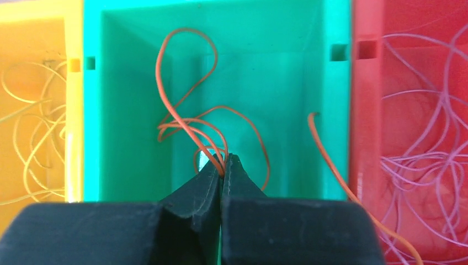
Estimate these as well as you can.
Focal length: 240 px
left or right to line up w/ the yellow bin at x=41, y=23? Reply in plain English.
For alignment with the yellow bin at x=41, y=23, the direction of travel is left.
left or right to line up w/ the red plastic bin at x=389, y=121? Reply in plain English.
For alignment with the red plastic bin at x=389, y=121, the direction of travel is right.
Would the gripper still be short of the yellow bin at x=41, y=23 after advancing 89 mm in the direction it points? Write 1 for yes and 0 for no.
0
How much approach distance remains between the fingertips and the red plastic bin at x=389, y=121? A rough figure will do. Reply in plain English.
The approach-axis offset between the TCP and the red plastic bin at x=389, y=121 is 2 cm.
